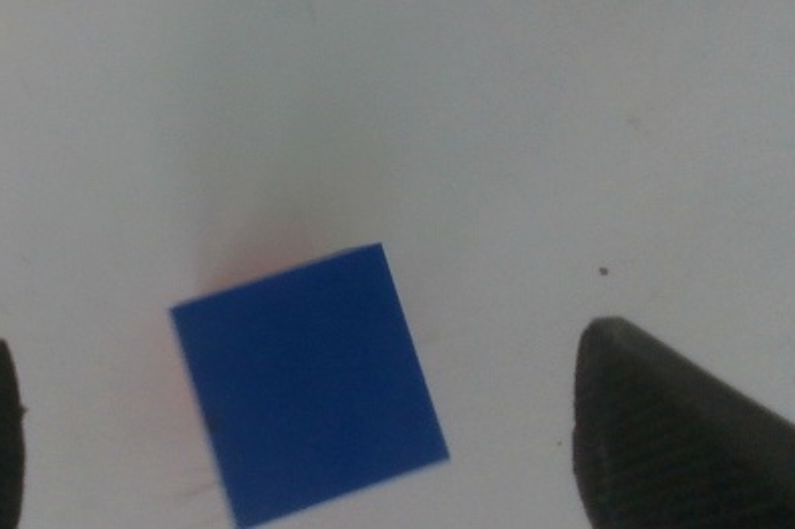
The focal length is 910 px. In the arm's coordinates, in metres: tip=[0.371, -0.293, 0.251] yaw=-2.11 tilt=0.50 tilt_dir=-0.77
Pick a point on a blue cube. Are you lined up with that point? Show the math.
Blue cube: at (310, 381)
Where the gripper would land: (222, 329)
Gap right in the picture ≈ 0.018 m
Gap up in the picture ≈ -0.009 m
Picture right, in the arm's axes = (cos(yaw), sin(yaw)) = (cos(-2.11), sin(-2.11)) = (-0.513, -0.858)
Picture up, in the arm's axes = (-sin(yaw), cos(yaw)) = (0.858, -0.513)
Move = gap right * picture right + gap up * picture up = 0.018 * (-0.513, -0.858) + (-0.009) * (0.858, -0.513) = (-0.017, -0.011) m
Goal = tip + move = (0.371, -0.293) + (-0.017, -0.011) = (0.354, -0.304) m
Distance to move = sqrt((-0.017)^2 + (-0.011)^2) = 0.02025 m
Lined up (within 0.02 m)? 0.02025 >= 0.02, so no
